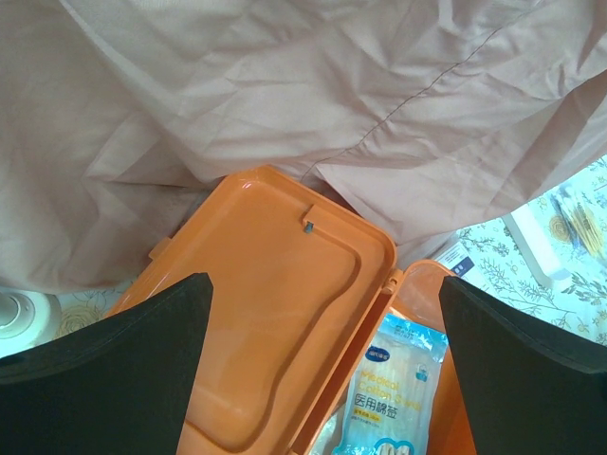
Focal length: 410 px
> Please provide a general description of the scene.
An open orange plastic box containing a blue and white packet rests on a surface with a floral pattern. A large piece of greyish-beige fabric covers the upper part of the view, with a white round object at the left and a few small items at the right. Two dark gripper fingers extend in from the lower corners.
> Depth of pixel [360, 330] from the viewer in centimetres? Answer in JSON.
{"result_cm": 29.7}
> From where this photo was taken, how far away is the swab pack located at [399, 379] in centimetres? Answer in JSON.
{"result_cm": 38.6}
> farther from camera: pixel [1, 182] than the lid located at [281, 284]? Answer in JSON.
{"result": false}
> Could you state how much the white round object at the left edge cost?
Its price cannot be determined from the photo.
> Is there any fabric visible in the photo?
Yes, there is.
